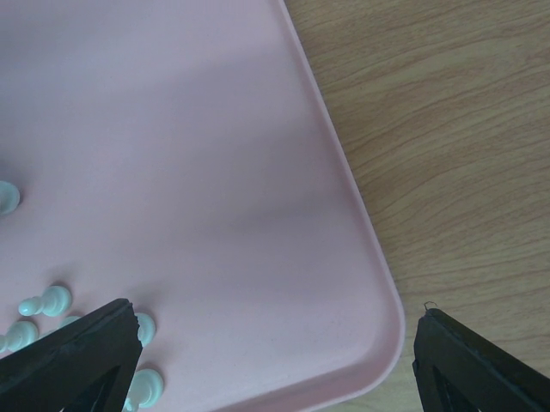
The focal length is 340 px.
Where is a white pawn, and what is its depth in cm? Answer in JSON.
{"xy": [54, 302], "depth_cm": 17.6}
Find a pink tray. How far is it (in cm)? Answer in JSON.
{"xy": [170, 149], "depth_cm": 18.6}
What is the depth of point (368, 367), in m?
0.160
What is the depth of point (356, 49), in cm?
18.7
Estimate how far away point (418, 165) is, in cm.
17.6
